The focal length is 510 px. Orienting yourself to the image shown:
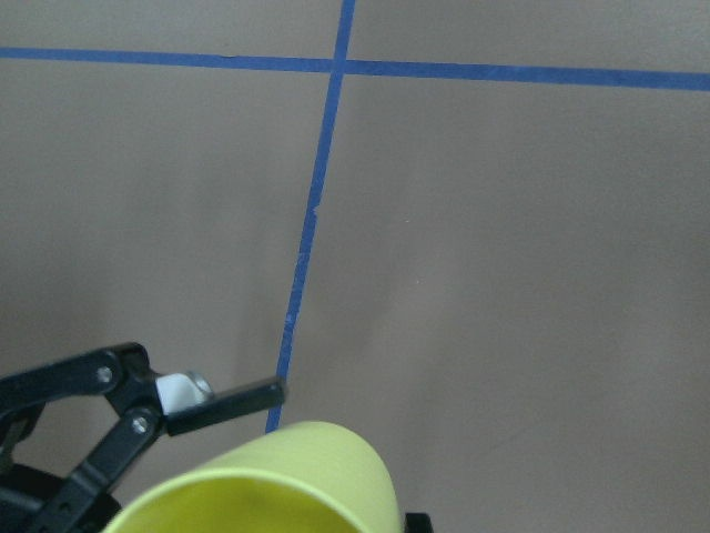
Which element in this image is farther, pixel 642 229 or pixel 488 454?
pixel 488 454

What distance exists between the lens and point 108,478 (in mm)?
173

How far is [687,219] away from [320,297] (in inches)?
9.21

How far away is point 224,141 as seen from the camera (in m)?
0.399

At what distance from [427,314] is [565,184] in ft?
0.389

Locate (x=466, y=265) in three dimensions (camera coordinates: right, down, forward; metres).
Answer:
(0.073, 0.001, 0.334)

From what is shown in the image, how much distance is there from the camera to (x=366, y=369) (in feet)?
1.166

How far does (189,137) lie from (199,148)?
1.4 centimetres

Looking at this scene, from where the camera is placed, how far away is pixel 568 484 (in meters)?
0.310

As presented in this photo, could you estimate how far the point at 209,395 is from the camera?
18.7 centimetres

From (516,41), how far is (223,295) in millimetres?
273

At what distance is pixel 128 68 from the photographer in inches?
17.12

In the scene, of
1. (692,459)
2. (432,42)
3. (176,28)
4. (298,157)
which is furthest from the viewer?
(176,28)

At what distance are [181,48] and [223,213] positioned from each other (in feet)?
0.470

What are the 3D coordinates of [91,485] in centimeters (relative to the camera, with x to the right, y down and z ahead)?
(-8.9, 7.4, 17.1)

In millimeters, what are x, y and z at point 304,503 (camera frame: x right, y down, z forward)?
(-18, 85, 182)

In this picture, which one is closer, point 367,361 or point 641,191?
point 641,191

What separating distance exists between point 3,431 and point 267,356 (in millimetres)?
211

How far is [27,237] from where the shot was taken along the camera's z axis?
0.470 m

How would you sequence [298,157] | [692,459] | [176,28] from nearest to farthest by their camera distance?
[692,459] < [298,157] < [176,28]

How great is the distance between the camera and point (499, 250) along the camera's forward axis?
0.327m

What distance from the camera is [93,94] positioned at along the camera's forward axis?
44.8 cm

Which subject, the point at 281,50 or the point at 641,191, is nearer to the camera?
the point at 641,191
